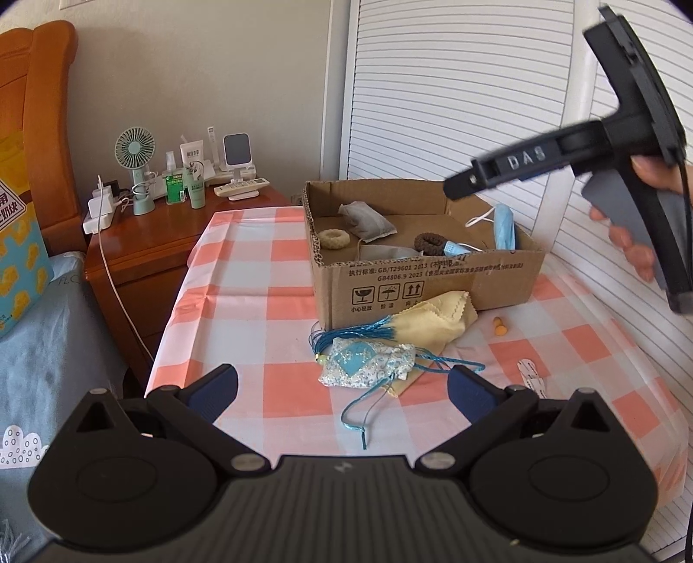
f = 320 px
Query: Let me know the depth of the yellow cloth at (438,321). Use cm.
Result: Approximately 29.6 centimeters.
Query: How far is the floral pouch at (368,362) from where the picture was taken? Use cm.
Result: The depth is 25.4 centimeters.
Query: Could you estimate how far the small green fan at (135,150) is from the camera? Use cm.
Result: It's 58.3 centimeters away.
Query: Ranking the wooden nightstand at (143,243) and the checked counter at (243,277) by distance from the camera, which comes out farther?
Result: The wooden nightstand is the farther one.
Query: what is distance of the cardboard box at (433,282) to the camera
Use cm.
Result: Around 29.7 centimeters.
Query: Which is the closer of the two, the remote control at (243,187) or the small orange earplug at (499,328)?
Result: Should be the small orange earplug.
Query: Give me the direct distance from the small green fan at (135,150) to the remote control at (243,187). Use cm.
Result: Approximately 28.8 centimeters.
